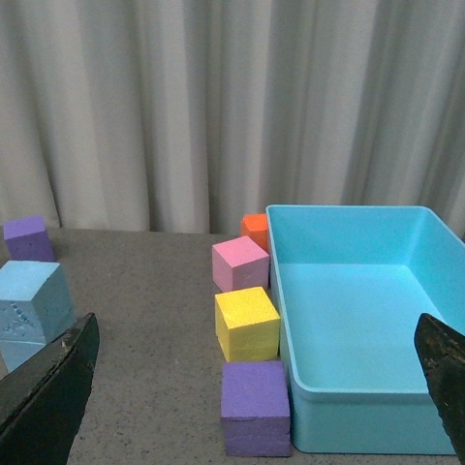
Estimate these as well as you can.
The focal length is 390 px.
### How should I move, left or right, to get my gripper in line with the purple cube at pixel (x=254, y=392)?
right

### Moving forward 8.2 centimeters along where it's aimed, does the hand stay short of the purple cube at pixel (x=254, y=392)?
yep

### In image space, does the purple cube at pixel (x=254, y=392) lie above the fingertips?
nope

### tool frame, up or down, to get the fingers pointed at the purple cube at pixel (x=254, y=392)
down

